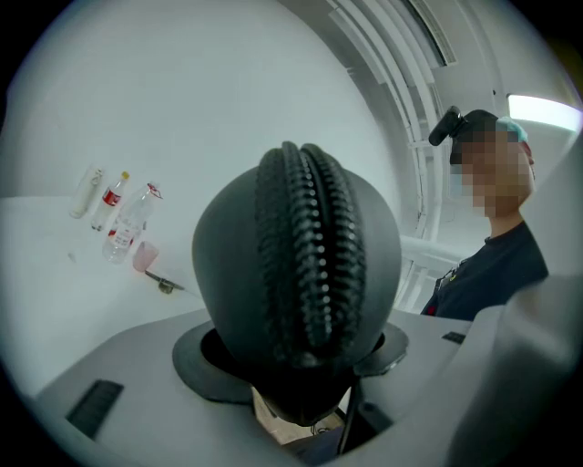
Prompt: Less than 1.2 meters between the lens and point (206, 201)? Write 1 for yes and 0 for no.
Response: 1

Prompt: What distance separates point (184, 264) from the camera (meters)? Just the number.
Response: 0.47

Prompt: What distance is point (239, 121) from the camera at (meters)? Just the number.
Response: 0.48

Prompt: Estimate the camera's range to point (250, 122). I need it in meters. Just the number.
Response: 0.51

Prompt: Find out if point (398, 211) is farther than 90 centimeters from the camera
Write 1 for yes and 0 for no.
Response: 1

